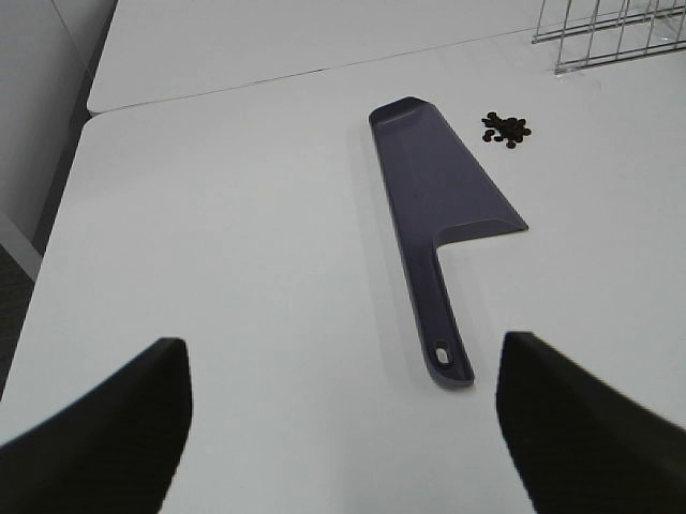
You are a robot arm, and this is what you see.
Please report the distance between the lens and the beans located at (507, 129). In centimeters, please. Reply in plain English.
The range from the camera to the beans located at (507, 129) is 55 centimeters.
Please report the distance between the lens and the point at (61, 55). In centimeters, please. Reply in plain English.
The range from the camera to the point at (61, 55) is 78 centimeters.
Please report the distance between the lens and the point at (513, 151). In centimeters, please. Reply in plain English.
The range from the camera to the point at (513, 151) is 52 centimeters.
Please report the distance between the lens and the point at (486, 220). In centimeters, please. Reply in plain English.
The range from the camera to the point at (486, 220) is 47 centimeters.
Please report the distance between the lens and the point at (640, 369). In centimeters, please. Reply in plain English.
The range from the camera to the point at (640, 369) is 37 centimeters.
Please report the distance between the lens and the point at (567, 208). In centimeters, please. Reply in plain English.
The range from the camera to the point at (567, 208) is 47 centimeters.
